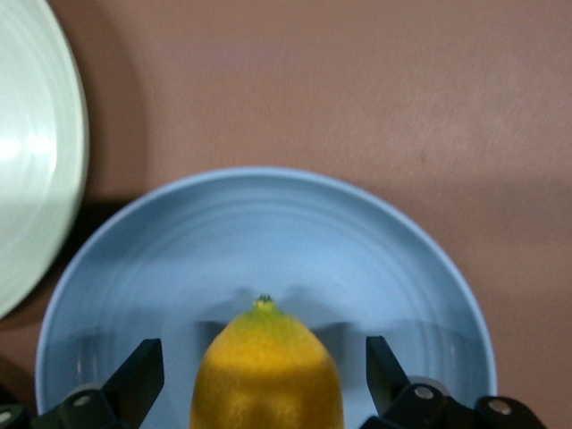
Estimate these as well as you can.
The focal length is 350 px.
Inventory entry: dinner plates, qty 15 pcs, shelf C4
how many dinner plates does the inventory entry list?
15 pcs
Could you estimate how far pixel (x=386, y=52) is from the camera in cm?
Maybe 15.5 cm.
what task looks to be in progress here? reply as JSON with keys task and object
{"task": "picking up or placing a fruit at a plate", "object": "lemon-like fruit"}
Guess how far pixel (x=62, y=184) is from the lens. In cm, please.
About 14.6 cm.
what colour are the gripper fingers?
black
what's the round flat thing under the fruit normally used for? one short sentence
It's normally used for serving or holding food.
